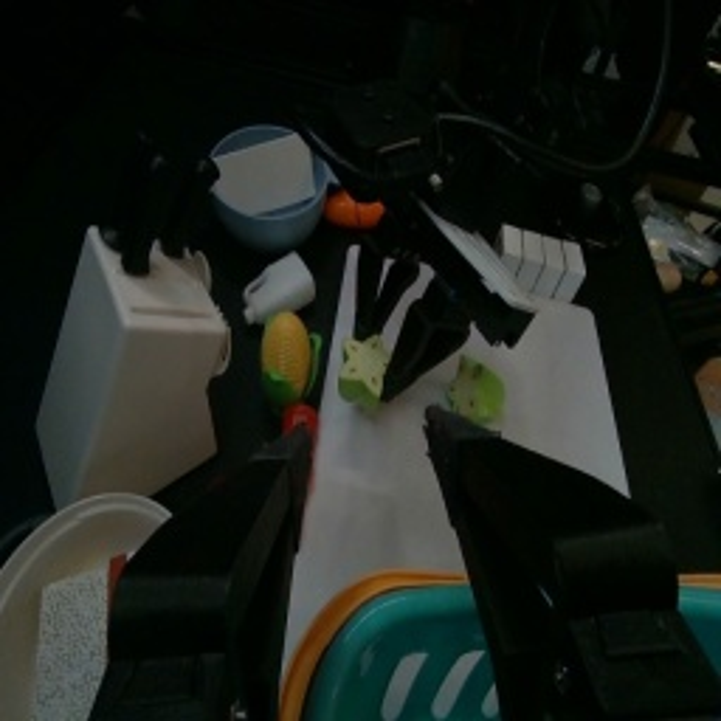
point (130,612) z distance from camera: 7 cm
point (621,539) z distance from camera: 7 cm
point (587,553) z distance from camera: 7 cm
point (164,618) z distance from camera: 7 cm
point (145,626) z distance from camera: 7 cm
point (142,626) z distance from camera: 7 cm
